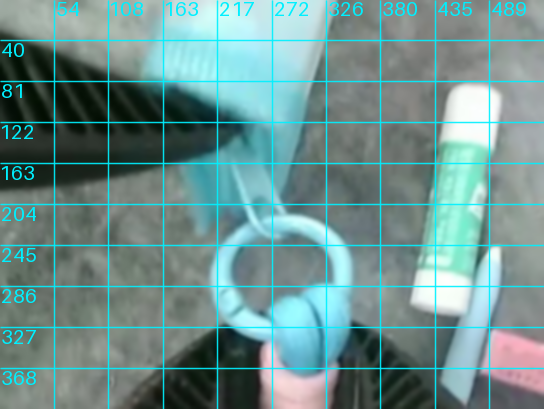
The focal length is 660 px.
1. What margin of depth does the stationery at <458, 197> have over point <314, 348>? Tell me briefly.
Along the optical axis, the stationery at <458, 197> is offset behind point <314, 348> by 10 centimeters.
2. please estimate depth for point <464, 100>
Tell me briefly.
From the lens, point <464, 100> is about 23 centimeters away.
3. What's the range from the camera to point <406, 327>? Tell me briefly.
The camera is separated from point <406, 327> by 23 centimeters.
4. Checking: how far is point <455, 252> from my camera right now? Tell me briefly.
Point <455, 252> has a depth from the camera of 22 centimeters.
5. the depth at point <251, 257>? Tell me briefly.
Along the camera's viewing axis, point <251, 257> is 23 centimeters out.
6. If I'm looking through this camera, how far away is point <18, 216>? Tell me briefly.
Point <18, 216> is at a depth of 23 centimeters.
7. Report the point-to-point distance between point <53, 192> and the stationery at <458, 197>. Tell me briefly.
Point <53, 192> and the stationery at <458, 197> sit about 14 centimeters from each other.
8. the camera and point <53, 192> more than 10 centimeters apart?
yes
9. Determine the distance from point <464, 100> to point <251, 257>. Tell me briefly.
The direct distance between point <464, 100> and point <251, 257> works out to 9 centimeters.
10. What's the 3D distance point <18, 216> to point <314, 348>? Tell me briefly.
Point <314, 348> lies at a distance from point <18, 216> of about 14 centimeters.
